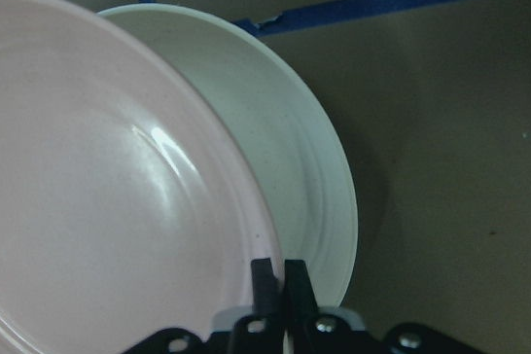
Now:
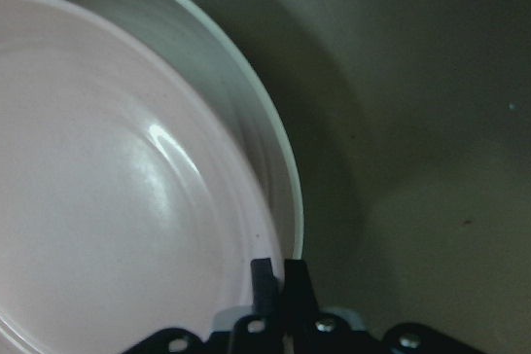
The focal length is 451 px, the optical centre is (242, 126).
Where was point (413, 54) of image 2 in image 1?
[444, 94]
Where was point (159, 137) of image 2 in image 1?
moved
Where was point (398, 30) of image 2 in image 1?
[431, 75]
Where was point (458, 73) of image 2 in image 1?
[481, 109]
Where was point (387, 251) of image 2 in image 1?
[424, 261]
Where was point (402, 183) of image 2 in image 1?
[436, 200]
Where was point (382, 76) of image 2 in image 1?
[419, 111]
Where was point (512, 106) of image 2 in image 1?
[525, 135]
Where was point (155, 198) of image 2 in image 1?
moved
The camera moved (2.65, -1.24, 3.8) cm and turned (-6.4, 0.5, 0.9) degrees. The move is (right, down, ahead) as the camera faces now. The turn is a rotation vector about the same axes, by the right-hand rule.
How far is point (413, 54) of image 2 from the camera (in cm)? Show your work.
Match in image 1: (444, 94)
Lens distortion: small
With the camera's turn undone = (444, 94) rotated by (6.4, -0.5, -0.9) degrees = (441, 40)
Disparity in x = 441 − 413 = 28 px
Pixels from centre = 441 − 242 = 199 px
Depth = (focal length × move right − pixels from centre × move ahead) ÷ disparity = (451 × 2.65 − 199 × 3.8) ÷ 28 = (1195.15 − 756.2) ÷ 28 = 438.95 ÷ 28 = 15.7 cm
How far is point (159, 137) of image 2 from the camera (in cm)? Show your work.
Match in image 1: it moved, so can't triangulate
Depth by eye ≈ 17.5 cm
